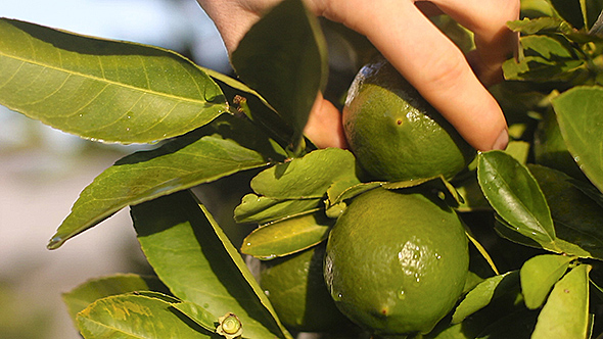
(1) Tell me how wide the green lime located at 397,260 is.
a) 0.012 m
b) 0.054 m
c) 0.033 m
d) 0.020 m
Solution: b
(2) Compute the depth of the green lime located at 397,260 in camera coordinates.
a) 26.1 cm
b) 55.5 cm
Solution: a
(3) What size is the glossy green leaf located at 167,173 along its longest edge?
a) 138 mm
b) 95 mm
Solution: b
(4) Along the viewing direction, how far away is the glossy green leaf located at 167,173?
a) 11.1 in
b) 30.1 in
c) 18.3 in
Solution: a
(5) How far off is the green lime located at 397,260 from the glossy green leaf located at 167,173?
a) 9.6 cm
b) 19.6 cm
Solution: a
